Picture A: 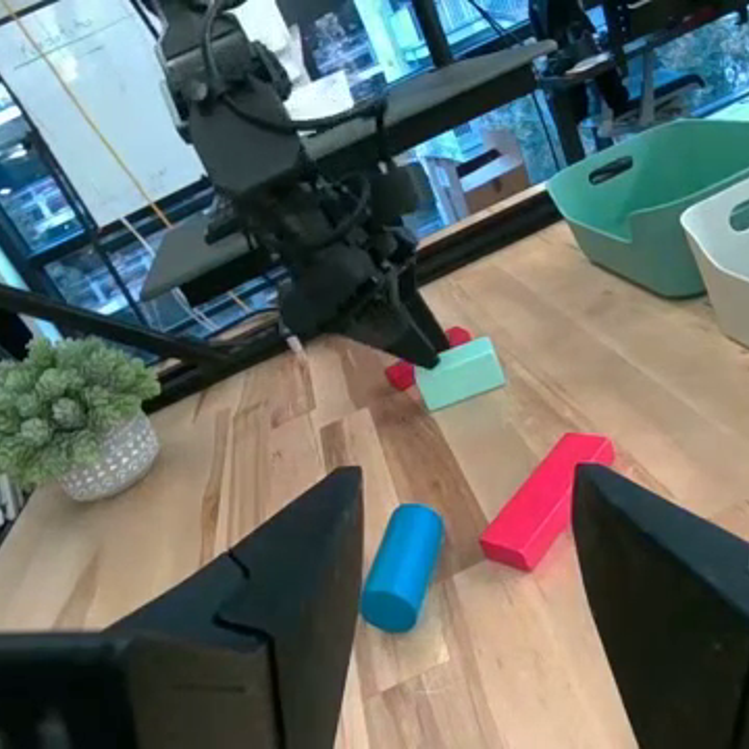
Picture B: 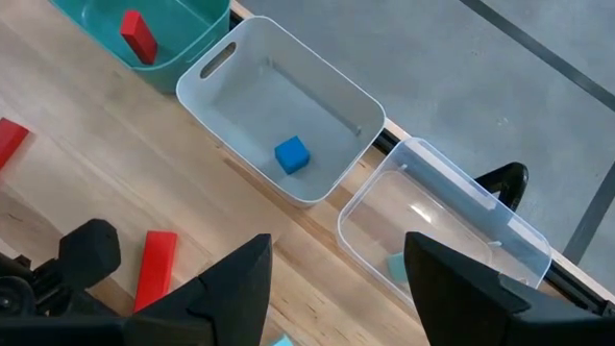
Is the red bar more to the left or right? Left
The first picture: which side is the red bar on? Right
